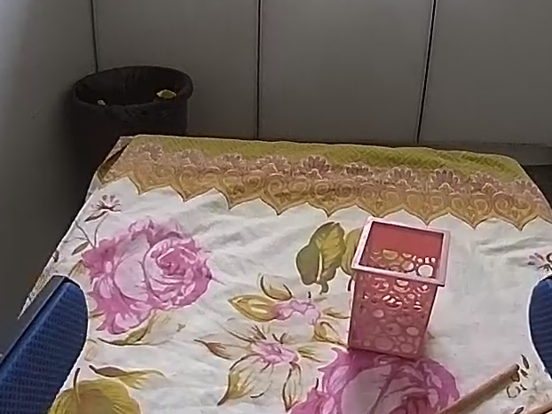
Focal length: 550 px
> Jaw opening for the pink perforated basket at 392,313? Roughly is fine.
0.07 m
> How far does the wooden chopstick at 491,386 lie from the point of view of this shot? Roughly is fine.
0.43 m
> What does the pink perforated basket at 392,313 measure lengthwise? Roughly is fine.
0.12 m
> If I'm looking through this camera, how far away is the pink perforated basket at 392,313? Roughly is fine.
0.45 m
